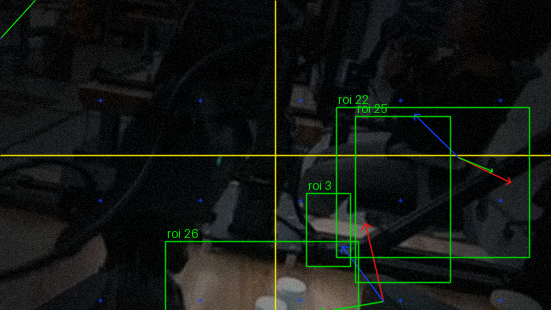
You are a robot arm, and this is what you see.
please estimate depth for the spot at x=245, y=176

It's about 27.6 inches away.

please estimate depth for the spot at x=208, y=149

Roughly 13.7 inches.

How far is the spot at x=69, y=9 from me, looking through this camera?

About 182.3 inches from the camera.

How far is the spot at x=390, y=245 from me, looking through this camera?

It's roughly 28.2 inches from the lens.

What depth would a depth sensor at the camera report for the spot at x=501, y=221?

About 143.1 inches.

